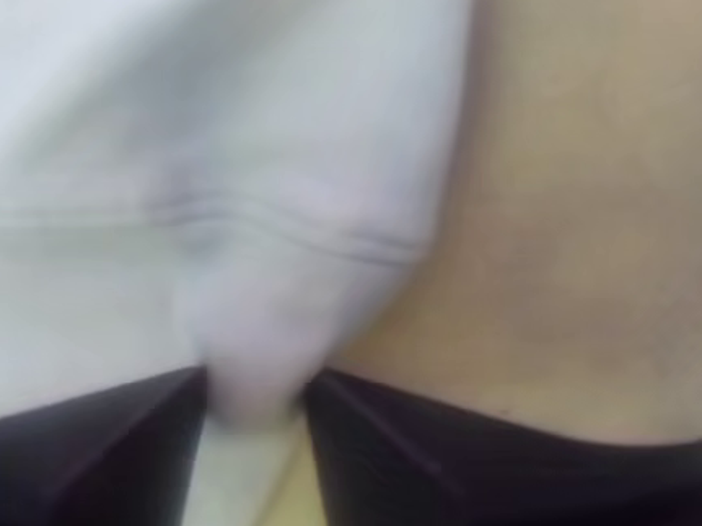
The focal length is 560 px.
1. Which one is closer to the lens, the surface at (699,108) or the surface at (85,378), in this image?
The surface at (699,108).
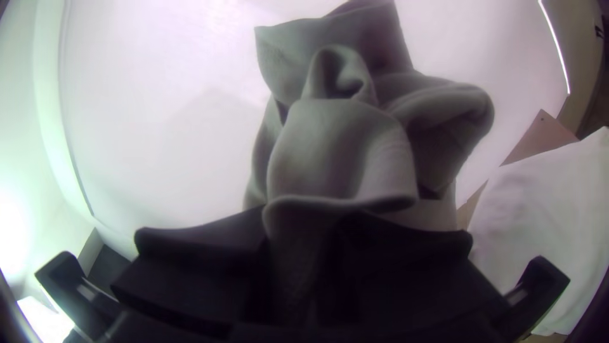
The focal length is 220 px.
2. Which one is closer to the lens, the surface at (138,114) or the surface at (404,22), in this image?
The surface at (404,22).
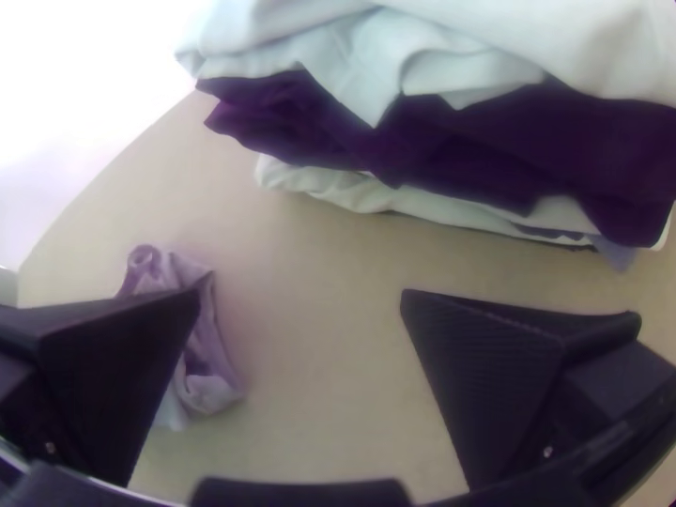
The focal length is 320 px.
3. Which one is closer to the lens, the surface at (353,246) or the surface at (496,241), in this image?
The surface at (496,241).
